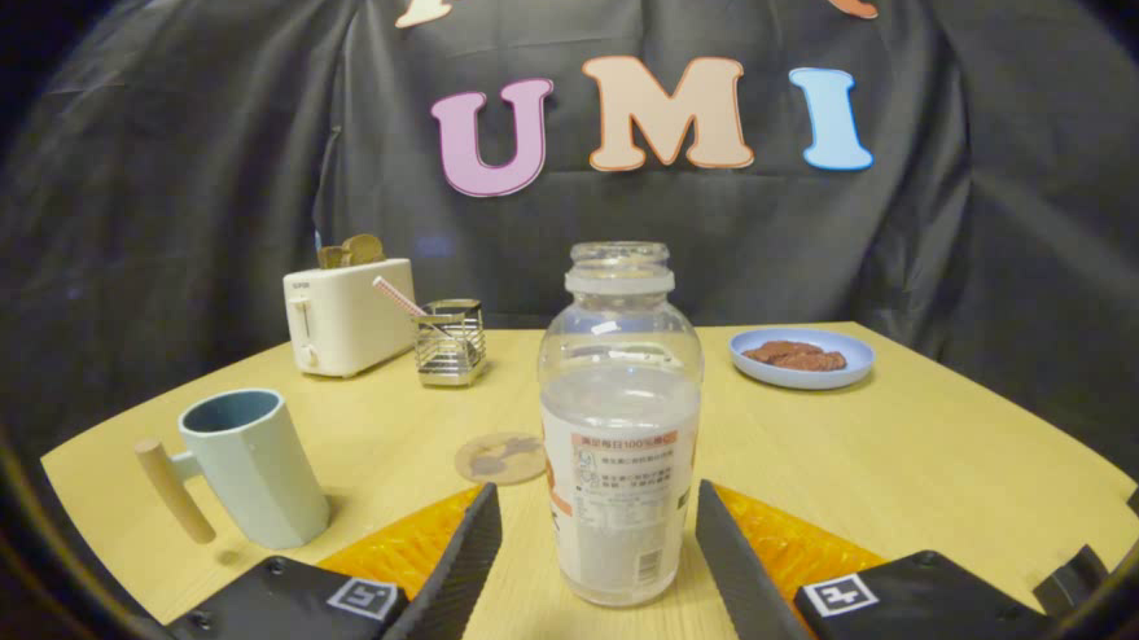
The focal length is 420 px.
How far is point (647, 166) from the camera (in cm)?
81.0
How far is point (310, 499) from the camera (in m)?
0.191
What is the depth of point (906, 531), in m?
0.190
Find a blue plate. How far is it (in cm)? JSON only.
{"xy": [835, 343], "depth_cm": 53.9}
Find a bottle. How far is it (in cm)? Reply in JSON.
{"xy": [621, 359], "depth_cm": 13.2}
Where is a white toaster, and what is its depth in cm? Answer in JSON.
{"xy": [350, 324], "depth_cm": 49.2}
